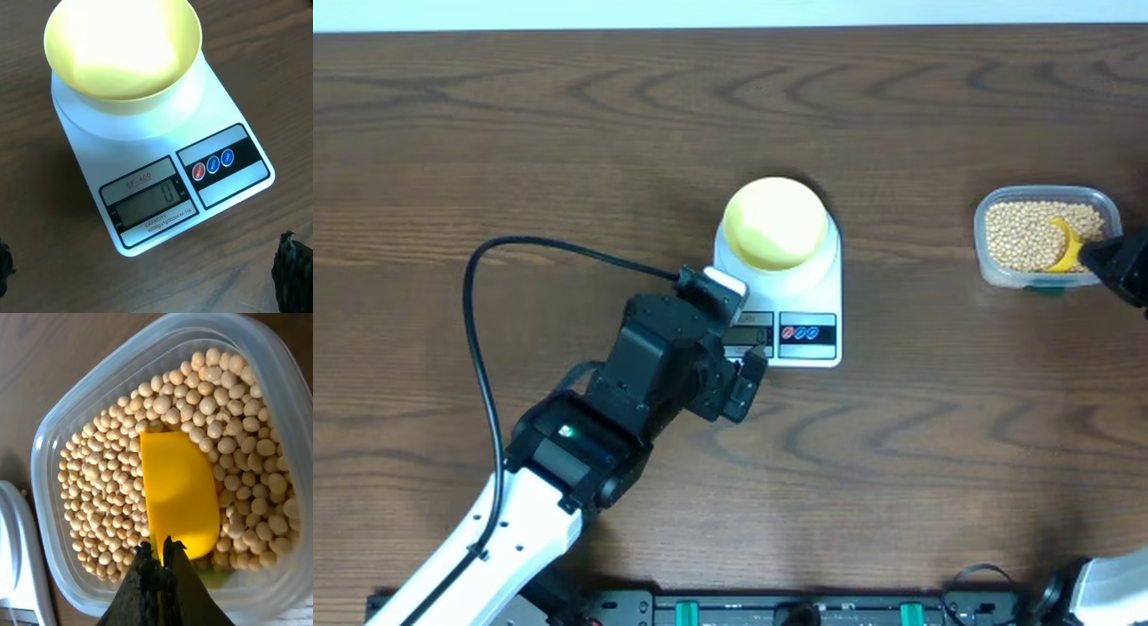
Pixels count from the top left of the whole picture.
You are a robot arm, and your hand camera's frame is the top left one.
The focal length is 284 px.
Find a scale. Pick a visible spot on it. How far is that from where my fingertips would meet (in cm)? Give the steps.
Where the fingertips would meet: pixel (141, 257), depth: about 9.5 cm
Scale: pixel (225, 103), depth: about 26.2 cm
Forward = object depth - fingertip depth = 26.2 - 9.5 = 16.7 cm
Right of the fingertips: about 7.6 cm
Down from the fingertips: about -8.3 cm
Total distance = sqrt(forward^2 + right^2 + down^2) = sqrt(16.7^2 + 7.6^2 + (-8.3)^2) = 20.1 cm
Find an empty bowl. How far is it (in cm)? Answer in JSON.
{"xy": [124, 43], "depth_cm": 25.6}
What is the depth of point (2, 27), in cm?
32.1
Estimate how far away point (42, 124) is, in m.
0.28
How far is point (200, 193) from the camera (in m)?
0.24
